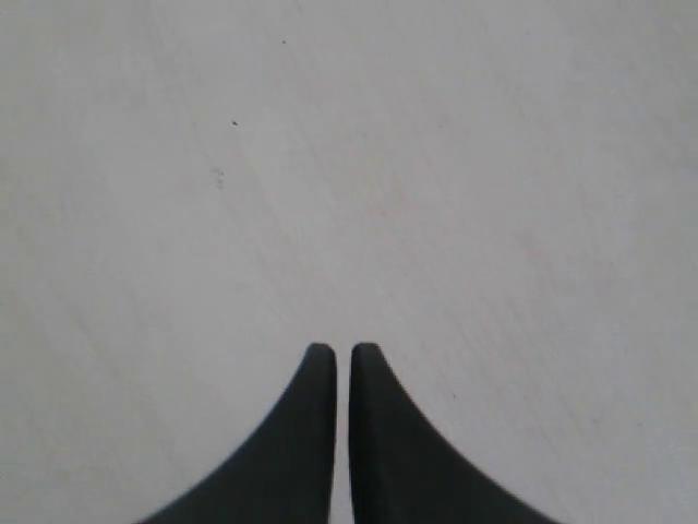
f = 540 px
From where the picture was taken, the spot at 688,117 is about 21 cm away.
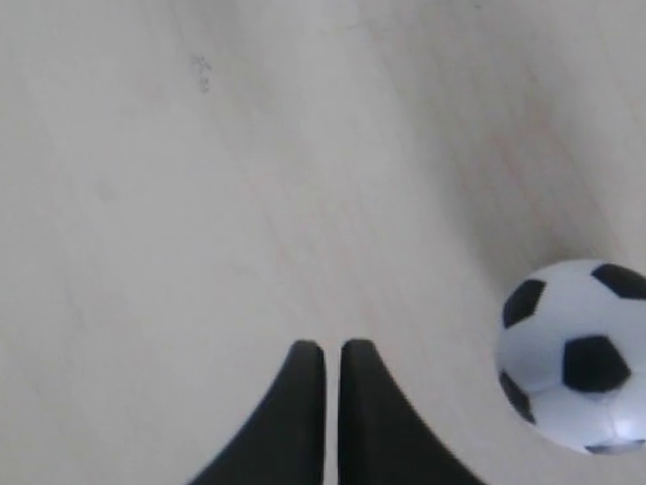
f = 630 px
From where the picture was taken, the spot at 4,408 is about 18 cm away.
